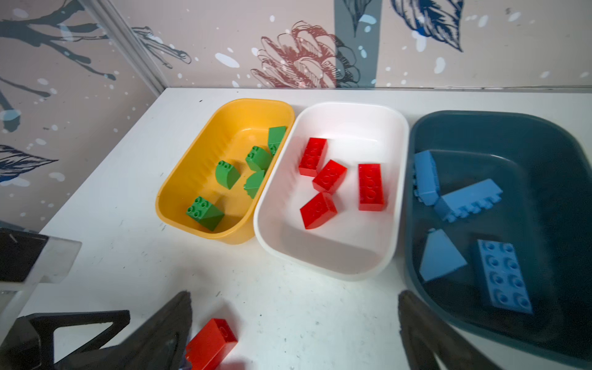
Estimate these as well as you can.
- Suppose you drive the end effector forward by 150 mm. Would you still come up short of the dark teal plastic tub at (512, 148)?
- yes
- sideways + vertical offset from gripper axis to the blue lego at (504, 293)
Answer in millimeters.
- right by 207 mm and down by 96 mm
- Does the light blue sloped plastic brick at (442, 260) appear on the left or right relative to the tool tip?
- right
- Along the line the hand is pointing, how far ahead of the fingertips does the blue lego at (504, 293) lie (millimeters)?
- approx. 71 mm
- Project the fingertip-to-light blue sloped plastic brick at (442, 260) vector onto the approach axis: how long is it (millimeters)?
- approx. 98 mm
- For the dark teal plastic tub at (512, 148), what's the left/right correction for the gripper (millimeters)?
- right by 295 mm
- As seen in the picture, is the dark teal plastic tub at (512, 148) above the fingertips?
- yes
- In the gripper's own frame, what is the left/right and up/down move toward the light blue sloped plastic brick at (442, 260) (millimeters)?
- right by 159 mm and down by 81 mm
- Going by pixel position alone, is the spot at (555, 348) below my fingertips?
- yes
